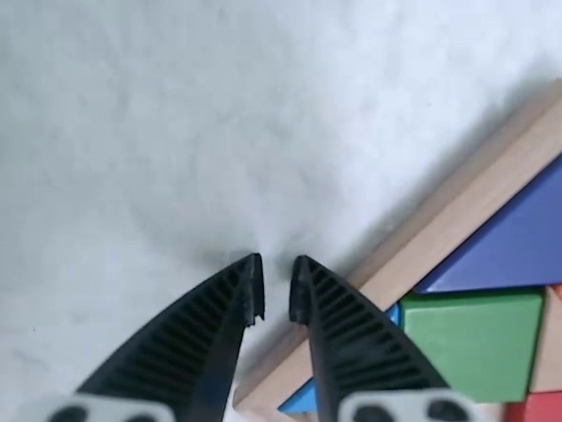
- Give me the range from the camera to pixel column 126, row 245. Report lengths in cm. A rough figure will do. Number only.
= 12
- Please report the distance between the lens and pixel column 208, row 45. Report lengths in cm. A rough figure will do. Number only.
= 10
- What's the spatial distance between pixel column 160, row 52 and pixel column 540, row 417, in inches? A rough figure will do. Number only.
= 6
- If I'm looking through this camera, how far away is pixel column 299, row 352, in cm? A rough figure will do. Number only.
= 12
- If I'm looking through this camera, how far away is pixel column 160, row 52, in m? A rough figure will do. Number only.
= 0.10
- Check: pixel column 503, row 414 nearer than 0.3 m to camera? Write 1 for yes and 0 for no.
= 1
